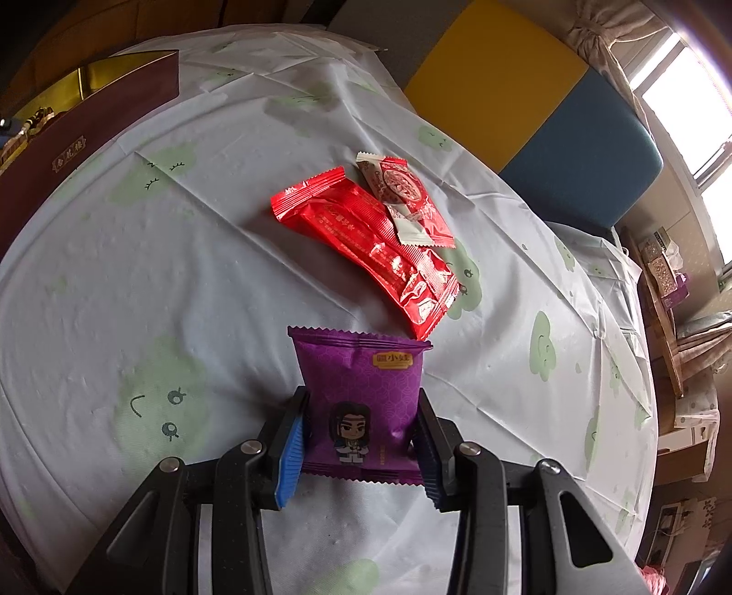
Which sits further from the lens, point 558,327 or point 461,173?
Answer: point 461,173
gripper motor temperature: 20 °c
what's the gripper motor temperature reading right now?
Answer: 20 °c
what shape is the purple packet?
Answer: it's roughly square, with crimped edges at the top and bottom.
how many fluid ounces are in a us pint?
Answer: there are 16 us fluid ounces in a us pint.
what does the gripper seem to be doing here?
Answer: it seems to be picking up or putting down a wrapped snack on a table.
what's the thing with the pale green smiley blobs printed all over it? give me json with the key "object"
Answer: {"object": "tablecloth"}
